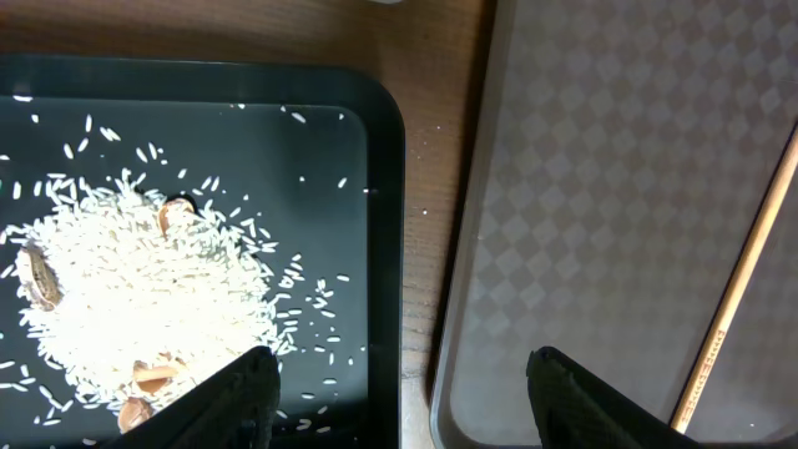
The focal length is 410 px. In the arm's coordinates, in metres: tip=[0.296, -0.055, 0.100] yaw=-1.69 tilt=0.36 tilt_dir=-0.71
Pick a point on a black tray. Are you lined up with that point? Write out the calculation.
Black tray: at (374, 250)
Going straight down, the gripper lands at: (355, 261)
Error right in the picture ≈ 0.008 m
Error up in the picture ≈ 0.006 m
Picture right, in the arm's axes = (cos(yaw), sin(yaw)) = (cos(-1.69), sin(-1.69)) = (-0.119, -0.993)
Picture up, in the arm's axes = (-sin(yaw), cos(yaw)) = (0.993, -0.119)
Move = error right · picture right + error up · picture up = 0.008 · (-0.119, -0.993) + 0.006 · (0.993, -0.119) = (0.005, -0.009) m
New position = tip + move = (0.296, -0.055) + (0.005, -0.009) = (0.301, -0.064) m
Distance to move = √(0.005² + (-0.009)²) = 0.010 m
Lined up (within 0.02 m)? 0.010 < 0.02, so yes
